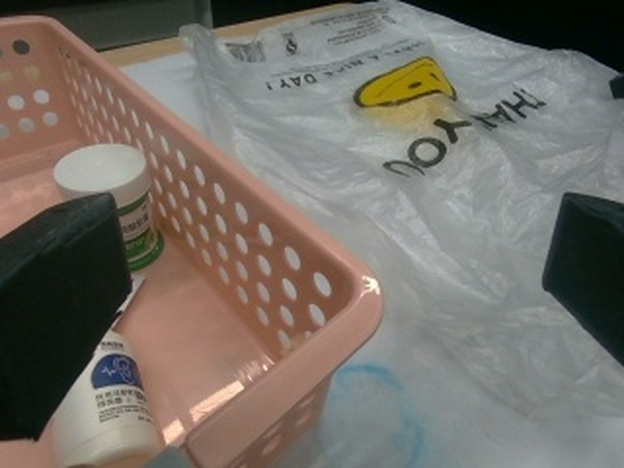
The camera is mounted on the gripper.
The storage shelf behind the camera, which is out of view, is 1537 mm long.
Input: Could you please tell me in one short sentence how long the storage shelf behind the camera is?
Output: The storage shelf is 1537 mm long.
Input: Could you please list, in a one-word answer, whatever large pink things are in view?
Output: Basket
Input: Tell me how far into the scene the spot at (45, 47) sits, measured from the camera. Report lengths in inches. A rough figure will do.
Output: 10 in
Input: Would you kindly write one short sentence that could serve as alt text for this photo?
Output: A pink basket holding white containers sits beside a clear plastic bag with a yellow smiley face.
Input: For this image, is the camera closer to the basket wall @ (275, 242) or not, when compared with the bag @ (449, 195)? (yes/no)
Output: Yes
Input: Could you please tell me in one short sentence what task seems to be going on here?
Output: A gripper seems to be moving items between a basket and a plastic bag.
